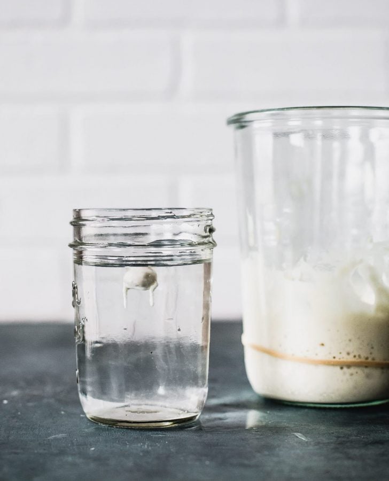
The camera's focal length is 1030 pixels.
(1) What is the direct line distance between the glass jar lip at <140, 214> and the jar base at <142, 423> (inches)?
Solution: 4.6
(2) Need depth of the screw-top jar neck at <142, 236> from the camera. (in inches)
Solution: 22.6
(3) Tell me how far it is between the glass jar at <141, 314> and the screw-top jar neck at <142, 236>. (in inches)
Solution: 1.7
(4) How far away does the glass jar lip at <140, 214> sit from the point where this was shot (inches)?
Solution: 22.5
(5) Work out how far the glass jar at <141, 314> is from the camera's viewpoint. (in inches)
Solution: 22.6
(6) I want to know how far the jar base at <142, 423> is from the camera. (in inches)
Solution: 22.5
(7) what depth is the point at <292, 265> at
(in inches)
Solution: 24.3
